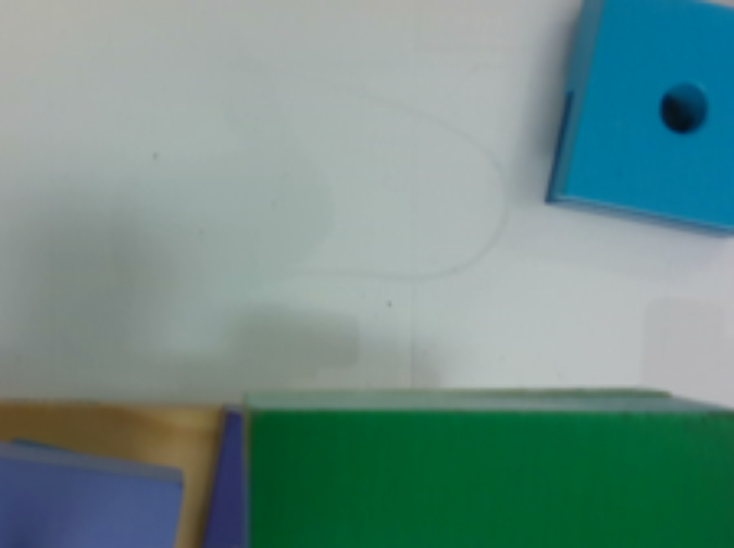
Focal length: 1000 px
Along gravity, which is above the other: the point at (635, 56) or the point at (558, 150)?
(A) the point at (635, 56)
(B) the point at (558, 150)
A
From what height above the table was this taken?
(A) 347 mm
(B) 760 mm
A
